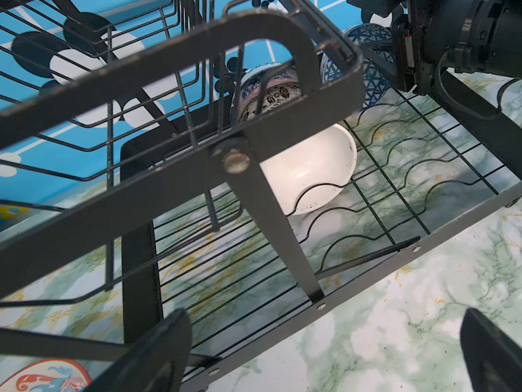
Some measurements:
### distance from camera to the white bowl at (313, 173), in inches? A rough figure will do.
It's 13 inches away.

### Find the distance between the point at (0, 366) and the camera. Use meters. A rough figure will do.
Its depth is about 0.38 meters.

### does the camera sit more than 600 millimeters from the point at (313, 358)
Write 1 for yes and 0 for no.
0

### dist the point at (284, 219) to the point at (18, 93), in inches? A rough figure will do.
Roughly 17 inches.

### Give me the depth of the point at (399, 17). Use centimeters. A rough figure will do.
About 21 centimeters.

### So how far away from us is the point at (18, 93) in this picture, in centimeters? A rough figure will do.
About 41 centimeters from the camera.

